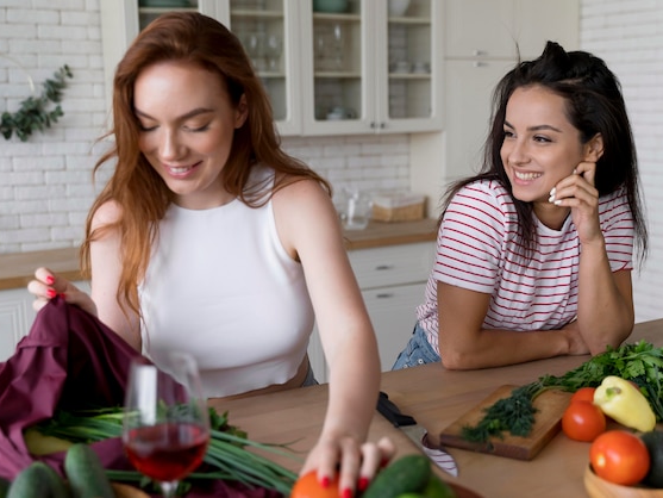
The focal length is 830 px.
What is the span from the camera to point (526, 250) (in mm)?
2116

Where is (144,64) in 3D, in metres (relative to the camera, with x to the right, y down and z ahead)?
(-0.36, -0.35, 1.59)

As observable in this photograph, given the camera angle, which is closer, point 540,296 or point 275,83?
point 540,296

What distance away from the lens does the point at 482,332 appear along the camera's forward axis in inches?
77.4

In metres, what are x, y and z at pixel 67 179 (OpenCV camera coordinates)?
(-1.26, -0.33, 3.97)

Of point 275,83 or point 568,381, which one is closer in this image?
point 568,381

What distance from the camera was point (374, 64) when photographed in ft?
13.9

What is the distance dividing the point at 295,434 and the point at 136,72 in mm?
747

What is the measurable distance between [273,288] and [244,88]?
0.43m

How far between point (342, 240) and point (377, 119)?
8.94ft

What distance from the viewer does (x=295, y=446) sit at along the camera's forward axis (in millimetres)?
1440

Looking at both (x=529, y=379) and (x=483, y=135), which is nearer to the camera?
(x=529, y=379)

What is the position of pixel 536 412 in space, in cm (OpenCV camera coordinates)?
(38, 31, 155)

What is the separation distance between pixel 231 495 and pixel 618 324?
128cm

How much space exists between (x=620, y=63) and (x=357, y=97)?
1.54 m

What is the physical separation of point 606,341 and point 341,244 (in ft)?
2.65

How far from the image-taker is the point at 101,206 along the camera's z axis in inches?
71.8

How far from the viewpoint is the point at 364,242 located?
3.95m

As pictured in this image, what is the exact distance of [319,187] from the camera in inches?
70.3

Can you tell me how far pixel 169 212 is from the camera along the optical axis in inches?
72.3

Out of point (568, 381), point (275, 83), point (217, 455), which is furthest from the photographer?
point (275, 83)

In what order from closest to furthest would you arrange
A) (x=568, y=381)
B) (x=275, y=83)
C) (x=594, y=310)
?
(x=568, y=381) → (x=594, y=310) → (x=275, y=83)

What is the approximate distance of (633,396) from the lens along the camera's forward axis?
1.53 meters
